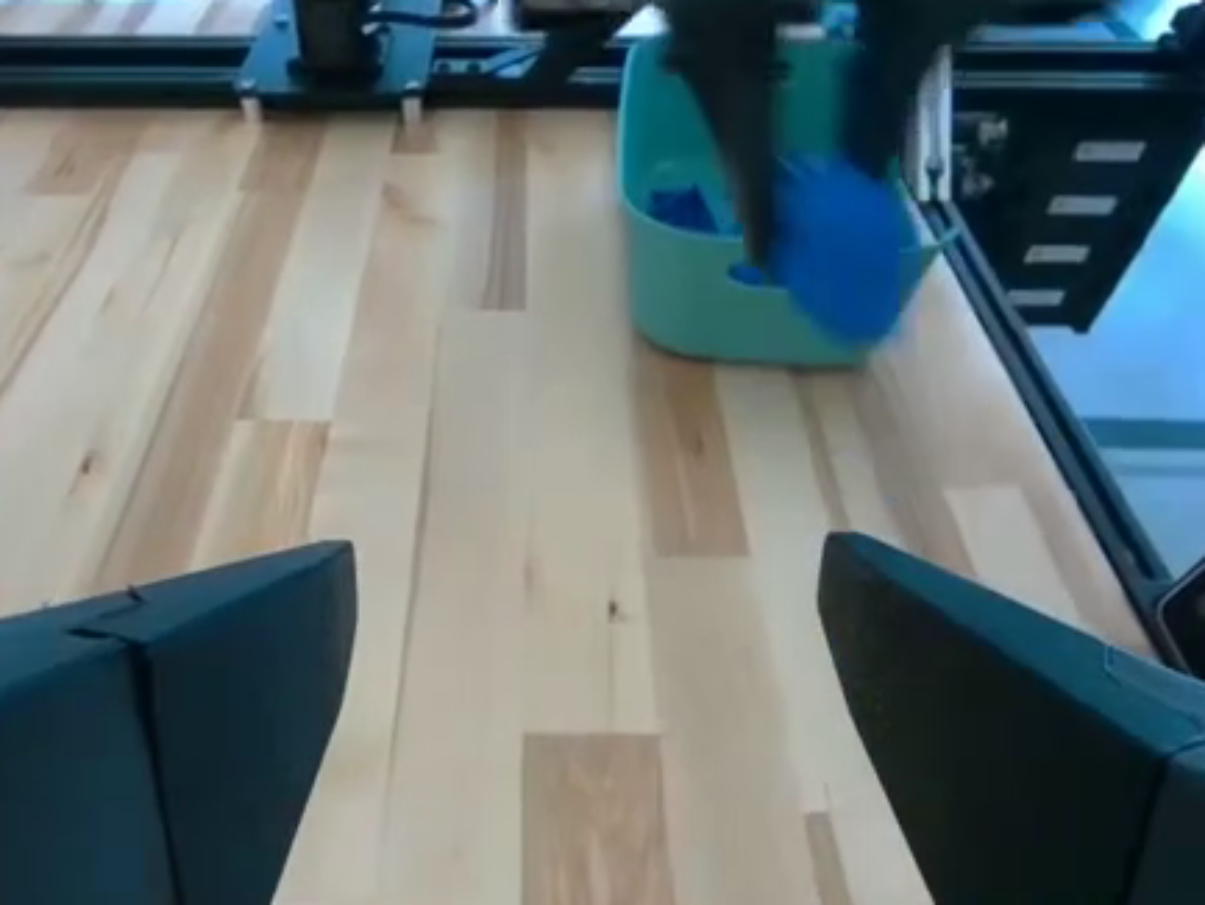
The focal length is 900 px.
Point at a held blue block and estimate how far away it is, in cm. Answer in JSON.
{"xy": [841, 229], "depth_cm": 26.0}
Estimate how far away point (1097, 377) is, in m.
1.683
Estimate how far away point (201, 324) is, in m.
0.455
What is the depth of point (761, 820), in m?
0.286
